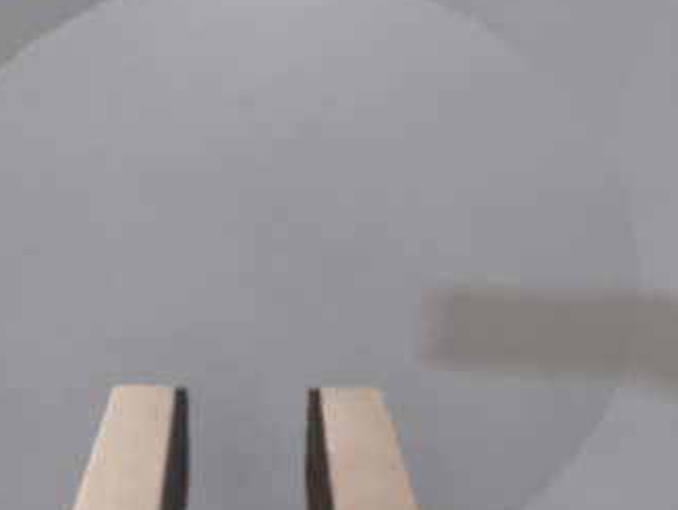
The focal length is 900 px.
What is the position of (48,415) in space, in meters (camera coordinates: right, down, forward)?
(-0.058, 0.032, 0.177)

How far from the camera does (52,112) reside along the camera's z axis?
147mm

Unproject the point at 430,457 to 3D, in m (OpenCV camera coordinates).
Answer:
(0.019, 0.042, 0.190)

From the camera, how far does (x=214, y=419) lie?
0.180 metres

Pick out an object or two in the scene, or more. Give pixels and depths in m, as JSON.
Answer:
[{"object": "plate", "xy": [260, 187], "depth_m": 0.157}]

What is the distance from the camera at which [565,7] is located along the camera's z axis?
144 millimetres

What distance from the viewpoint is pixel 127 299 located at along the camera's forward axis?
0.542 ft

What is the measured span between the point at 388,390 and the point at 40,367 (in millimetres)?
69

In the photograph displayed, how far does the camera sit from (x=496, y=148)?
15.7 cm

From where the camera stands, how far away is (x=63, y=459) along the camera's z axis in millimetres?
182

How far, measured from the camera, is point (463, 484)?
194mm

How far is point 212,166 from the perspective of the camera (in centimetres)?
15.4
